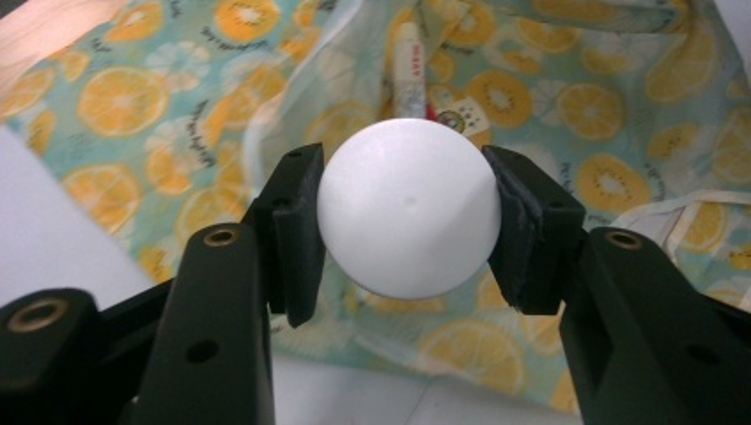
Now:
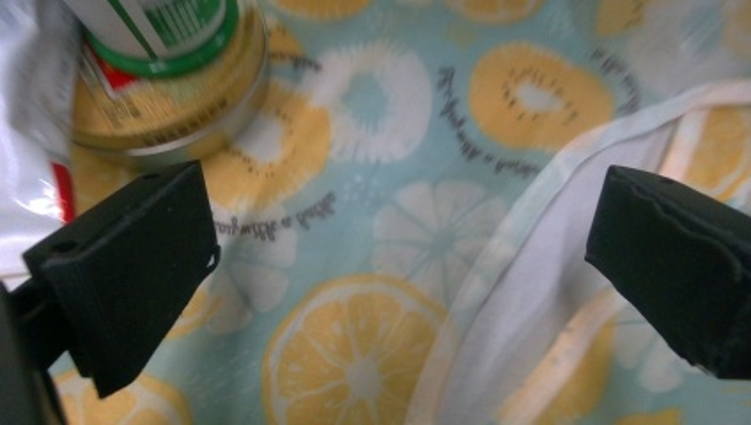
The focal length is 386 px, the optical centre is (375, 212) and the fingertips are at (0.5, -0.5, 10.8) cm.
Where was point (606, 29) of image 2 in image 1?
[652, 154]
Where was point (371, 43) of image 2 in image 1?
[528, 144]
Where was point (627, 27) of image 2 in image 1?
[663, 156]
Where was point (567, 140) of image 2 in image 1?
[625, 210]
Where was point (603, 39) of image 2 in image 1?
[649, 159]
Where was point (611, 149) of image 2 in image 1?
[648, 217]
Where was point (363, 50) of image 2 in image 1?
[525, 147]
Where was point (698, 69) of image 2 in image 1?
[697, 183]
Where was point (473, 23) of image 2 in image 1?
[581, 140]
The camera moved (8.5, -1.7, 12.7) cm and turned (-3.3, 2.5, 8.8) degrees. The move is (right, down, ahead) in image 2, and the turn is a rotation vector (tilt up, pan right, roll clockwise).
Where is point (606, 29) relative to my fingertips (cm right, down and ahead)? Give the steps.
In image 1: (652, 154)
Lens distortion: small
Without the rotation = (652, 154) rotated by (3.3, -2.5, -8.8) degrees = (617, 93)
Disparity in y = 93 - 29 = 64 px
Pixels from centre = 93 - 212 = -119 px
Depth = (focal length · move down - pixels from centre · move ahead) / disparity = (386 · (-1.7) - (-119) · 12.7) / 64 = (-656.2 - (-1511.3)) / 64 = 855.1 / 64 = 13.4 cm
Right of the camera ≈ 8.2 cm
Down from the camera ≈ -6.4 cm
Offset = (right, down, depth) - fingertips = (8.2, -6.4, 13.4) - (0.5, -0.5, 10.8) = (7.7, -5.9, 2.6) cm
If I closed now, would that point be between the fingertips? no
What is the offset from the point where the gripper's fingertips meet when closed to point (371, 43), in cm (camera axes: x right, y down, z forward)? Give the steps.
In image 1: (528, 144)
Lens distortion: small
Without the rotation = (528, 144) rotated by (3.3, -2.5, -8.8) degrees = (497, 101)
Disparity in x = 497 - 371 = 126 px
Pixels from centre = 497 - 375 = 122 px
Depth = (focal length · move right - pixels from centre · move ahead) / disparity = (386 · 8.5 - 122 · 12.7) / 126 = (3281 - 1549.4) / 126 = 1731.6 / 126 = 13.7 cm
Right of the camera = (x - centre x) · depth / focal length = (371 - 375) · 13.7 / 386 = -0.1 cm
Down from the camera = (y - centre y) · depth / focal length = (43 - 212) · 13.7 / 386 = -6.0 cm
Offset = (right, down, depth) - fingertips = (-0.1, -6.0, 13.7) - (0.5, -0.5, 10.8) = (-0.6, -5.5, 2.9) cm
If I closed now, would that point be between the fingertips? no
